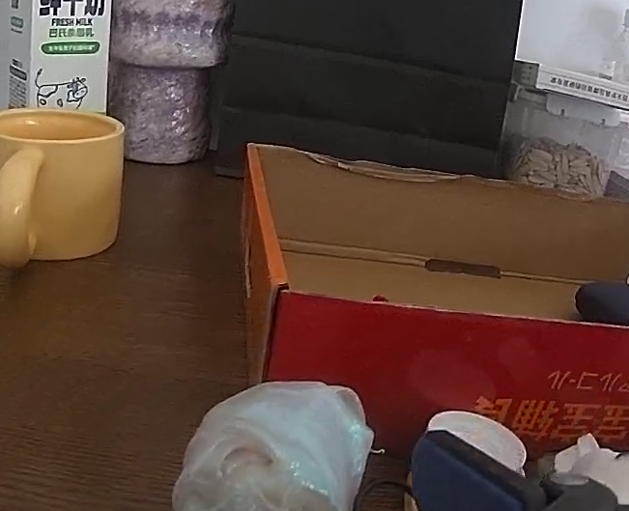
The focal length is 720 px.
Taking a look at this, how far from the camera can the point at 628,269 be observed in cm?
53.8

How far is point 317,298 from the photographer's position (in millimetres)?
261

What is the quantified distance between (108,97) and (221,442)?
52.1 cm

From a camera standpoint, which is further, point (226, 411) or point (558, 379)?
point (558, 379)

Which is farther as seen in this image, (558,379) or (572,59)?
(572,59)

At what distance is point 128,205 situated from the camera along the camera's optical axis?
0.536 m

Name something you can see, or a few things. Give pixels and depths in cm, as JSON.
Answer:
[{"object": "plastic-wrapped roll", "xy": [271, 485], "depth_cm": 19.5}]

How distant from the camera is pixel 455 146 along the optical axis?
0.651m

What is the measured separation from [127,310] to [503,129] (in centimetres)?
43.6

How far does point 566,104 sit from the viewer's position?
2.012ft

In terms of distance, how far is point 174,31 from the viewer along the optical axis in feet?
1.979

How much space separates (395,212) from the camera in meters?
0.496

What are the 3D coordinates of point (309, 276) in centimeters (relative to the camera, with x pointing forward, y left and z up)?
(46.0, 0.3, -1.3)

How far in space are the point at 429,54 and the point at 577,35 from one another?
22.0 centimetres

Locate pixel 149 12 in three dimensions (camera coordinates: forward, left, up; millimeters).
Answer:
(592, 139, 213)

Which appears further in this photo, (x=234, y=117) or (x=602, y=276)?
(x=234, y=117)

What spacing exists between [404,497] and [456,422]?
0.117 ft

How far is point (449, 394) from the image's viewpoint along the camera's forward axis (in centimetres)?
28.5
